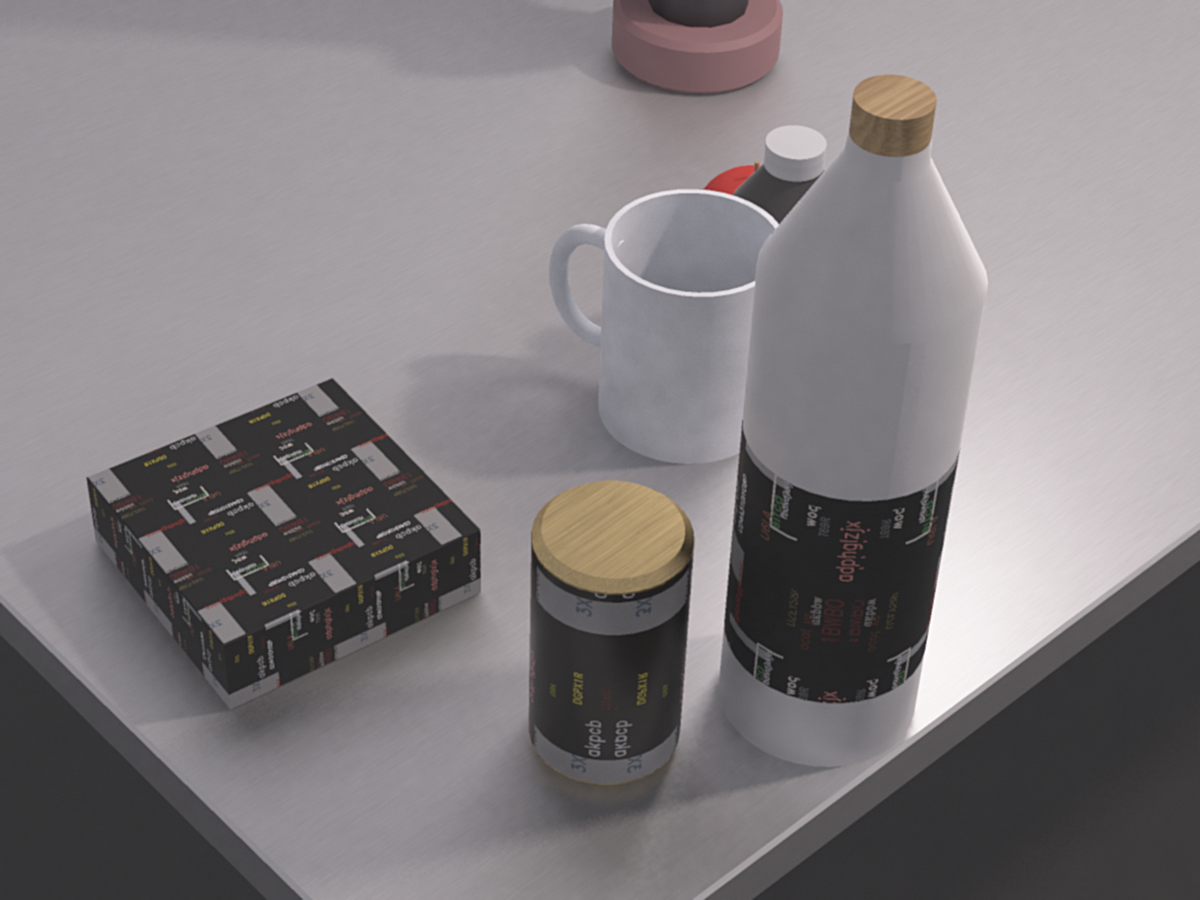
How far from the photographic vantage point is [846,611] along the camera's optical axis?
0.95 m

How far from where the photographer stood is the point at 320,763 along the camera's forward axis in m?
1.01

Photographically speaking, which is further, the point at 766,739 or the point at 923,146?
the point at 766,739

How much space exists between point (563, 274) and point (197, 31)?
1.303 feet

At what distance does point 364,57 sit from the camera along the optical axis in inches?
56.60

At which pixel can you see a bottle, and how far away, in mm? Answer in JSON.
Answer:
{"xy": [850, 442], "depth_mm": 893}

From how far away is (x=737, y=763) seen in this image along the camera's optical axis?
1014mm

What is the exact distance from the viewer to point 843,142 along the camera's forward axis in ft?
4.54

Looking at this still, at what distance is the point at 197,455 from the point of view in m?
1.09

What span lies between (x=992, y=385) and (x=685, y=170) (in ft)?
0.80

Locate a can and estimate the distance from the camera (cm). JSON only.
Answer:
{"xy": [608, 630], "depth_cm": 93.6}

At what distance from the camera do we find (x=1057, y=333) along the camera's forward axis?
124.9 centimetres

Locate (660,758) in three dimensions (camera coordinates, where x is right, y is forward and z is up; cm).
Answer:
(2.6, 100.1, -13.1)

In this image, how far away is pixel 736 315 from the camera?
43.54 inches

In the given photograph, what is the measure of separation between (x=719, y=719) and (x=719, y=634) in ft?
0.17

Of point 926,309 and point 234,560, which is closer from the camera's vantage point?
point 926,309

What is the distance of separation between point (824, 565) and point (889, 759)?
12.7cm

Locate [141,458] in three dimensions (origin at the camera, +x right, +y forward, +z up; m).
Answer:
(-0.213, 1.090, -0.004)

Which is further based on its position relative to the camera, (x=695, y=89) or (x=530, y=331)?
(x=695, y=89)
